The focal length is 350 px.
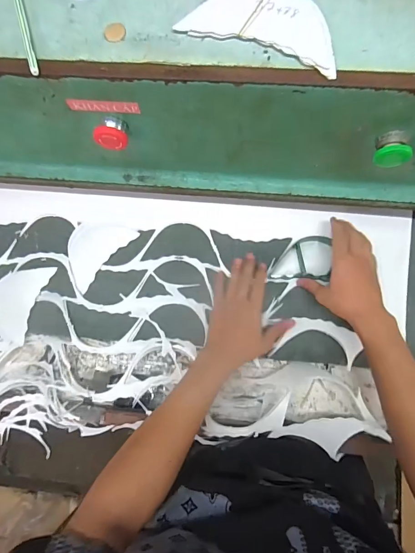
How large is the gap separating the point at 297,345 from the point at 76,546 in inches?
15.12

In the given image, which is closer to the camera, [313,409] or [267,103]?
[267,103]

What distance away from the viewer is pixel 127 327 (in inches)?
22.66

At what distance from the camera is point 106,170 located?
0.520 meters

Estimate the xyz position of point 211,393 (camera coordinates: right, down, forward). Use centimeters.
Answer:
(0.6, 15.7, 46.5)

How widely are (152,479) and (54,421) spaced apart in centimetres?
26.2

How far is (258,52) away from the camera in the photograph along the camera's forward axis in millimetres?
328

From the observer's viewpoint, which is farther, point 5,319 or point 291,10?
point 5,319

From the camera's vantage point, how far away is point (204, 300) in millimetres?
577

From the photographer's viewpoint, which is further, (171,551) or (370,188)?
(370,188)

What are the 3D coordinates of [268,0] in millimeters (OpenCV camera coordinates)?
(59, -267, 334)

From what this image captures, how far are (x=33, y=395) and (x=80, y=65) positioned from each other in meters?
0.496

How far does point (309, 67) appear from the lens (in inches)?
12.63

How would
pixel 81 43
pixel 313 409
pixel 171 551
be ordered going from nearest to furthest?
1. pixel 171 551
2. pixel 81 43
3. pixel 313 409

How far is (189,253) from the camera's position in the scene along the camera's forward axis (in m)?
0.590

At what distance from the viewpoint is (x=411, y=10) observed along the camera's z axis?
0.331 meters

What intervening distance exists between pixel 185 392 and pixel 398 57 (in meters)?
0.436

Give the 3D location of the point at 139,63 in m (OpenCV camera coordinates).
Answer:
(-0.064, -0.203, 0.329)

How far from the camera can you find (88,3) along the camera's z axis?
34.8cm

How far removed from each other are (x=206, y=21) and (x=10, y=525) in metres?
2.172

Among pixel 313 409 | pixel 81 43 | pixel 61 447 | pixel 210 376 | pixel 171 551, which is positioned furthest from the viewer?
pixel 61 447

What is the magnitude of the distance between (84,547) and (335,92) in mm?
477

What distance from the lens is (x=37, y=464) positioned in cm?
148.6
